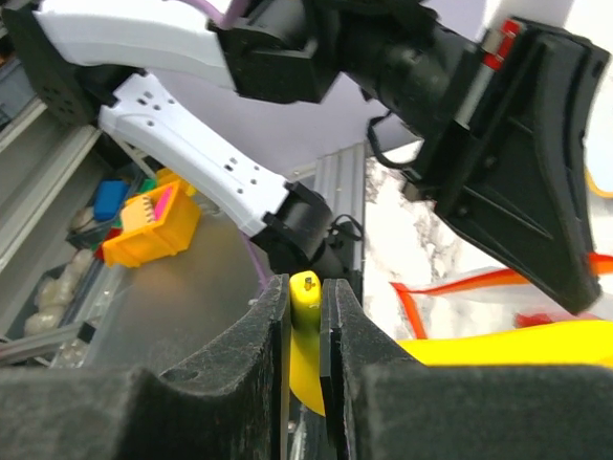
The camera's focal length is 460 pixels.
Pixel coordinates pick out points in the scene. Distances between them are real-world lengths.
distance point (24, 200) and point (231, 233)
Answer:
about 184.7 cm
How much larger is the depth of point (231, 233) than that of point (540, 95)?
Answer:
about 60.9 cm
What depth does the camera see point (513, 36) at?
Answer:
about 18.3 cm
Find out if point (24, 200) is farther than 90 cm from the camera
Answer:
yes
